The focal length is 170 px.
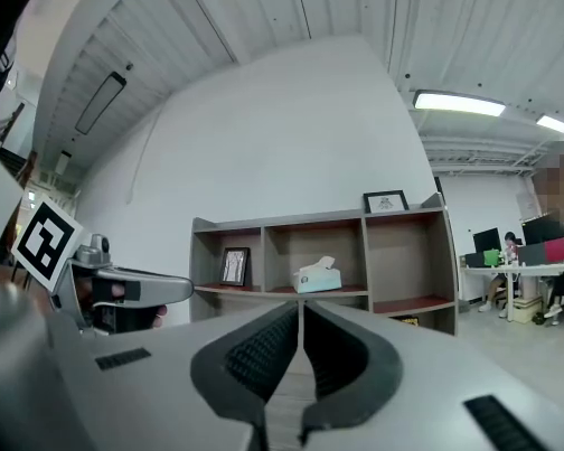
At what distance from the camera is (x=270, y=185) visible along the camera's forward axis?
72.1 cm

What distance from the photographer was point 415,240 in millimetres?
477

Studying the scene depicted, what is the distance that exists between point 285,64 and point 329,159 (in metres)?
0.94

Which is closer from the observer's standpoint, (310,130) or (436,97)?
(310,130)

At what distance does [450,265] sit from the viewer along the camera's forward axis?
1.085 ft

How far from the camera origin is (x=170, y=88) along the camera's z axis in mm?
1390

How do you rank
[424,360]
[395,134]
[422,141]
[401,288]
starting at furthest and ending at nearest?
[422,141] > [395,134] > [401,288] > [424,360]

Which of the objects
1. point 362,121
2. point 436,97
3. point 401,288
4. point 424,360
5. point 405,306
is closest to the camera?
point 424,360

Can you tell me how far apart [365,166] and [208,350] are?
27.92 inches

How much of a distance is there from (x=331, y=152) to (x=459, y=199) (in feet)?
12.09

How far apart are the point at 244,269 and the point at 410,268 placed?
23.61 inches

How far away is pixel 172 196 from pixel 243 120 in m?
0.61

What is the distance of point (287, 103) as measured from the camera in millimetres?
813

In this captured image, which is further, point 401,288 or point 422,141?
point 422,141

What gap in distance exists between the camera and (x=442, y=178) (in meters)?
2.49

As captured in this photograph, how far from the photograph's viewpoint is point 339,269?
21.78 inches

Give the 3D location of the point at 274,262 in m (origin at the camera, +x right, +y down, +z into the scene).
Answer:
(-0.027, 0.130, 0.590)

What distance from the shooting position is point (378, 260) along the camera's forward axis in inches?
20.06

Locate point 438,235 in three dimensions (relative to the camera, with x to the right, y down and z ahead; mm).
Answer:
(477, 35, 392)

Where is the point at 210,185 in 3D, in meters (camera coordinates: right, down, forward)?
(-0.370, -0.205, 0.843)

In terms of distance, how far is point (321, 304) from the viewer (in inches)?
3.91

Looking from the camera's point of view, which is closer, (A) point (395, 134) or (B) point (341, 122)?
(A) point (395, 134)

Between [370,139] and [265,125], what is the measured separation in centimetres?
53.4
